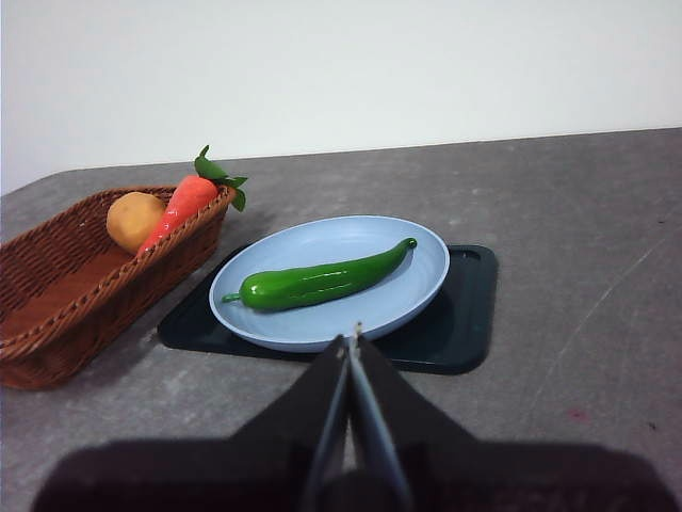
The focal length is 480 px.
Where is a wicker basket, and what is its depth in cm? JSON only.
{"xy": [79, 277], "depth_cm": 50.4}
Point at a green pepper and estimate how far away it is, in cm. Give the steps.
Location: (273, 290)
Edges: (228, 301), (401, 262)
Size in pixels = √((401 − 228)² + (301 − 262)²) = 177 px
Actual size ≈ 14.9 cm
Distance from the camera = focal length × actual size ÷ size in pixels = 480 × 14.9 ÷ 177 = 40.4 cm
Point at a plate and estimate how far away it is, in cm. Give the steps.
Location: (385, 306)
Edges: (212, 310), (447, 256)
Size in pixels = √((447 − 212)² + (310 − 256)²) = 241 px
Actual size ≈ 18.9 cm
Distance from the camera = focal length × actual size ÷ size in pixels = 480 × 18.9 ÷ 241 = 37.6 cm
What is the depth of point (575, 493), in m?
0.053
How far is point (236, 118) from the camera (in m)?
0.815
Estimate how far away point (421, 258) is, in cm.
41.7
